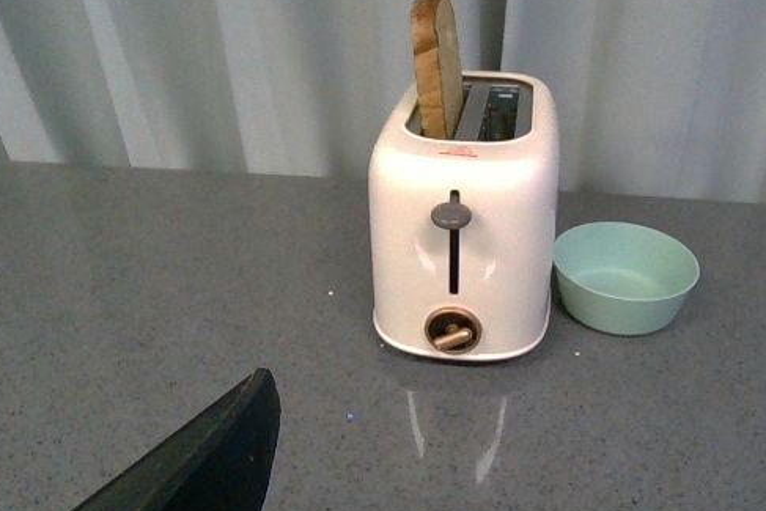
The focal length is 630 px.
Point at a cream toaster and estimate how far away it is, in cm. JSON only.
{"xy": [461, 206], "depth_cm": 37.1}
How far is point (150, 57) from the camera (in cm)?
68.6
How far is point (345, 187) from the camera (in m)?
0.739
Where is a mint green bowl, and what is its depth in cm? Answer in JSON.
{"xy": [626, 274], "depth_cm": 57.5}
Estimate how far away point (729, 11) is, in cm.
62.1
